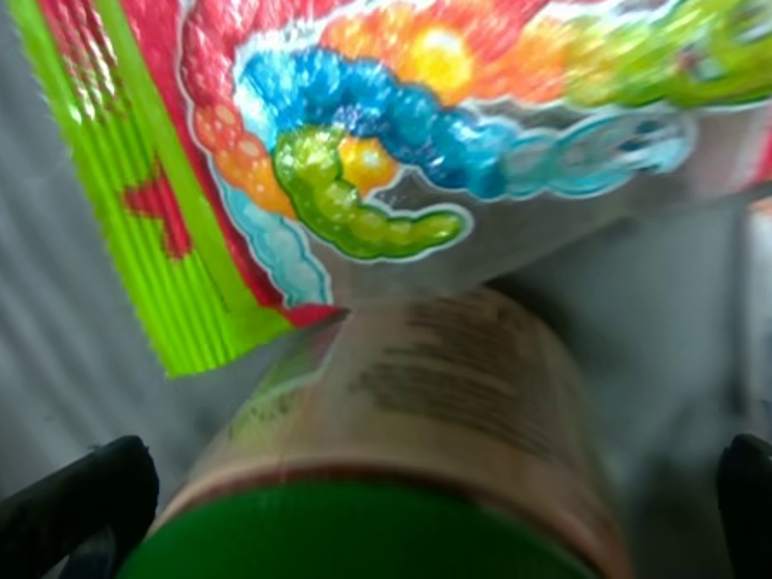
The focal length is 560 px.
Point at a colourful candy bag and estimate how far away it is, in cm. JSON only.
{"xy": [367, 121], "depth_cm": 6.8}
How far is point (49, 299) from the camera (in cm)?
12.5
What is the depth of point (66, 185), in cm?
11.6
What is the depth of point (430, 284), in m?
0.081
